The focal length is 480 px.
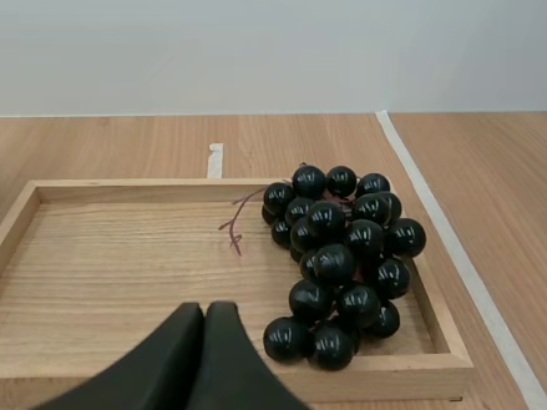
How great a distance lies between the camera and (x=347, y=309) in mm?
227

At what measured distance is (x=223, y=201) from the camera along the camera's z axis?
1.136 feet

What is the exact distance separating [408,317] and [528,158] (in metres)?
0.235

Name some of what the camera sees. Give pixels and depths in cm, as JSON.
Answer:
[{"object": "tray", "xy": [111, 277], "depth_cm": 28.6}, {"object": "grapes", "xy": [340, 256], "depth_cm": 23.2}]

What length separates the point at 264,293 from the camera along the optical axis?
28.0 centimetres

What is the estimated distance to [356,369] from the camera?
0.224 meters

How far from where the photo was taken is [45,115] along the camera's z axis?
465 mm

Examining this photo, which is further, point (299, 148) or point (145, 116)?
point (145, 116)

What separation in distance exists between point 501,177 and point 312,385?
0.260 metres

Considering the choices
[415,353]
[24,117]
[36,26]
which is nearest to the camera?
[415,353]

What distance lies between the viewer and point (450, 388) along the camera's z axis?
0.234 m

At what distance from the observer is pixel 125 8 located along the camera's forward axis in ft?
1.340

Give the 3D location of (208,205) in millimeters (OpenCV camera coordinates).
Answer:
(-46, 0, 343)

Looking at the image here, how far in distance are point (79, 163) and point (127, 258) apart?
0.142 metres

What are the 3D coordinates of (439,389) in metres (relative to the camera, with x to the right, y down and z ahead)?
(0.079, 0.088, 0.234)

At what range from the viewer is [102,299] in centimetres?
27.3

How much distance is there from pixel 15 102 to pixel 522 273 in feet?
1.493

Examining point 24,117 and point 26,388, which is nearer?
point 26,388
